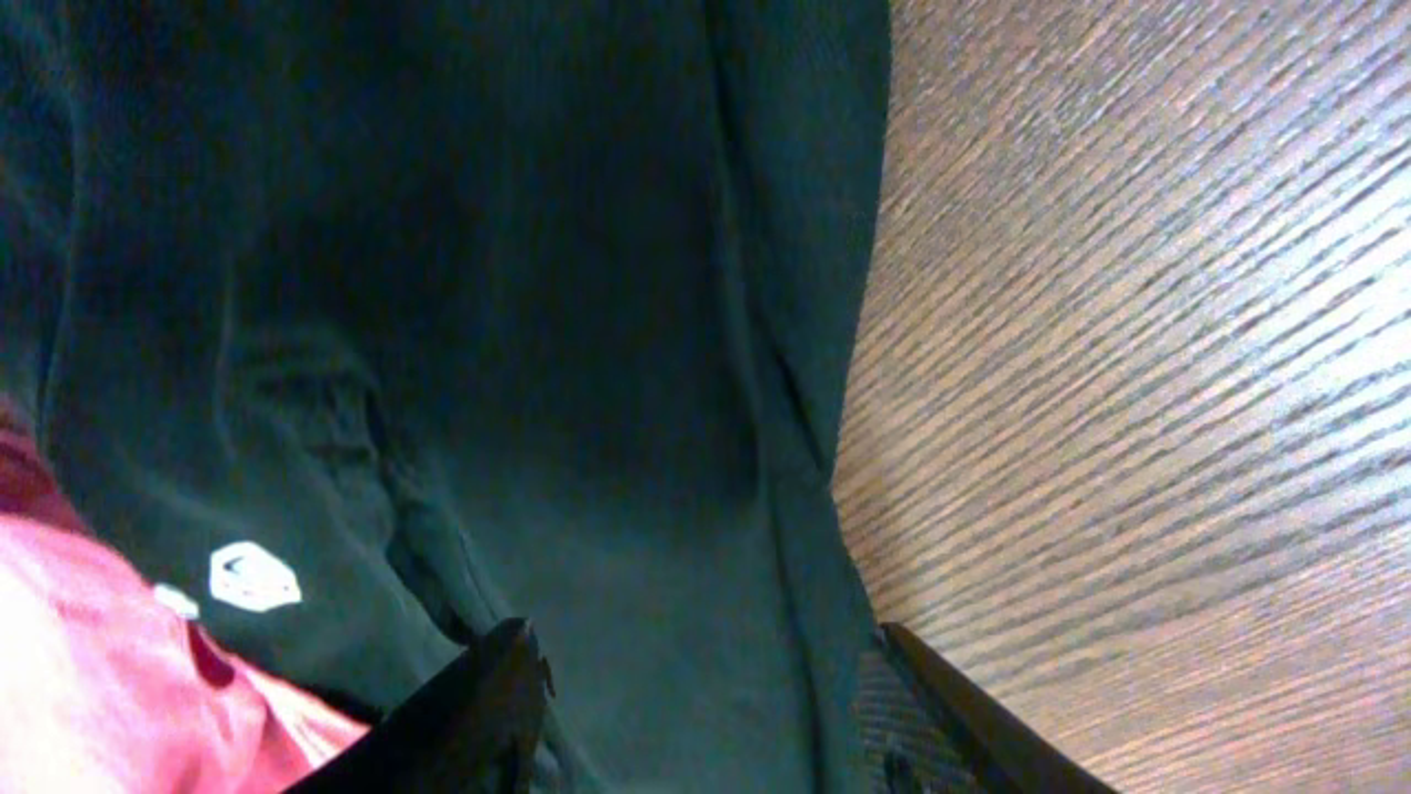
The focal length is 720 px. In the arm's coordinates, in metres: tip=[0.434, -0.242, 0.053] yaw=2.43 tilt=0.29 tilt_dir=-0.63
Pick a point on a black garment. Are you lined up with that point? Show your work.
Black garment: pixel (596, 353)
Spot straight below the gripper: (769, 478)
Gap right in the picture ≈ -0.032 m
Gap up in the picture ≈ 0.022 m
Picture right, in the arm's axes = (cos(yaw), sin(yaw)) = (cos(2.43), sin(2.43)) = (-0.757, 0.653)
Picture up, in the arm's axes = (-sin(yaw), cos(yaw)) = (-0.653, -0.757)
Move = gap right × picture right + gap up × picture up = -0.032 × (-0.757, 0.653) + 0.022 × (-0.653, -0.757) = (0.010, -0.038) m
Goal = tip + move = (0.434, -0.242) + (0.010, -0.038) = (0.444, -0.280) m
Length of the move = √(0.010² + (-0.038)²) = 0.039 m
Lined up (within 0.02 m)? 0.039 ≥ 0.02, so no
